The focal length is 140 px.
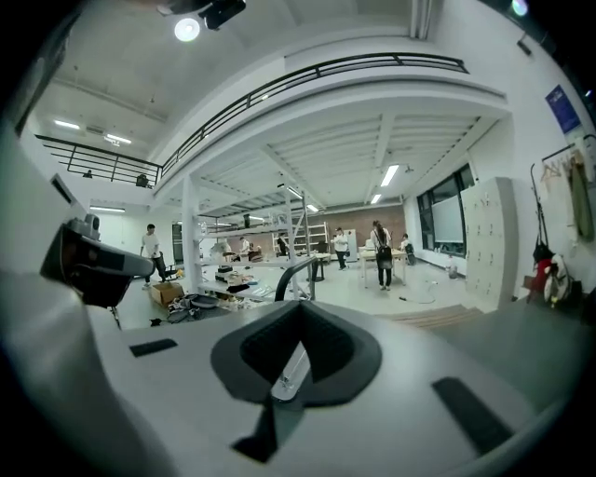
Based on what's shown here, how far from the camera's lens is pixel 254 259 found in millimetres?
1667

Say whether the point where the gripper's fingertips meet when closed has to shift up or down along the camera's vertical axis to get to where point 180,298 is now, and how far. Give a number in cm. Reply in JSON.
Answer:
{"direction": "down", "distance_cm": 102.0}

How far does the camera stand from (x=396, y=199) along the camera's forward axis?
4647mm

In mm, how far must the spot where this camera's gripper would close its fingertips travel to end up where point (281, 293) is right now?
463

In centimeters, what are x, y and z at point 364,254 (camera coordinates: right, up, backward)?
(155.5, -49.8, -323.8)

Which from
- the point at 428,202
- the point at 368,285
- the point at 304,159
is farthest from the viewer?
the point at 428,202

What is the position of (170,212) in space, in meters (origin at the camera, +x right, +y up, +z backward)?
(-5.359, 0.888, -4.569)

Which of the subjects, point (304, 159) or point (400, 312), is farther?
point (304, 159)

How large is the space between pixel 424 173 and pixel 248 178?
4983 mm

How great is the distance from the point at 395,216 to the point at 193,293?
6.273m

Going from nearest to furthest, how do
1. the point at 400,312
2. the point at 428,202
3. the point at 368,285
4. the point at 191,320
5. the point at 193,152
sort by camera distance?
the point at 191,320
the point at 400,312
the point at 193,152
the point at 368,285
the point at 428,202

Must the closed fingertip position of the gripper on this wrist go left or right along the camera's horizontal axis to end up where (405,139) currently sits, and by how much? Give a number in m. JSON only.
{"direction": "right", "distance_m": 1.913}

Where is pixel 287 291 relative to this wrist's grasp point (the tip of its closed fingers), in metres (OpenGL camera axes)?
(-0.165, -0.679, -1.629)

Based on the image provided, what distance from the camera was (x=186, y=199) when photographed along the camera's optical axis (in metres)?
2.137

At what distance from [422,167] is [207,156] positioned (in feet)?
16.030

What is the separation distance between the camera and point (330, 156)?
263.6cm

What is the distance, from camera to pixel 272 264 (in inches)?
61.44

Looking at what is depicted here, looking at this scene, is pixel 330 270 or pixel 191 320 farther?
pixel 330 270

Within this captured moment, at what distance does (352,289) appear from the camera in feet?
9.977

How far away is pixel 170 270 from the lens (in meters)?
3.745

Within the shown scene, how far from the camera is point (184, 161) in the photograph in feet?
6.763

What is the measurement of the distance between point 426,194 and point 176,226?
1001.1 centimetres

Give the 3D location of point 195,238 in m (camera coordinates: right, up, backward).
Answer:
(-1.905, -0.066, -2.196)

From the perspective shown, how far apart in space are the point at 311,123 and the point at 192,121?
178.41 inches

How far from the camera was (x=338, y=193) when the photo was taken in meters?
4.707

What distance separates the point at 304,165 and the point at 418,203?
4.480 meters

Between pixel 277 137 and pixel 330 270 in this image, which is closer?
pixel 277 137
